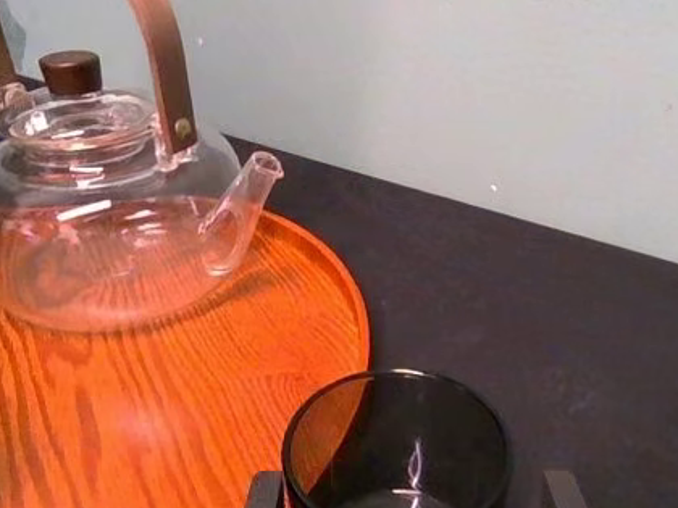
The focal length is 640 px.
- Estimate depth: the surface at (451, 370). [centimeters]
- Depth: 29.1 centimeters.
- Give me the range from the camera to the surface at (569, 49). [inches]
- The camera is 14.7 inches from the surface at (569, 49).
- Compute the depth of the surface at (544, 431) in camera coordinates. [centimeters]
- Its depth is about 25.4 centimeters.
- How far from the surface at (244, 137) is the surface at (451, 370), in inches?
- It comes to 14.4 inches.
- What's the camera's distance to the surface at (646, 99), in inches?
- Depth: 14.0 inches.
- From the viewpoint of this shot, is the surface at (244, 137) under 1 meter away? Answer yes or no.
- yes
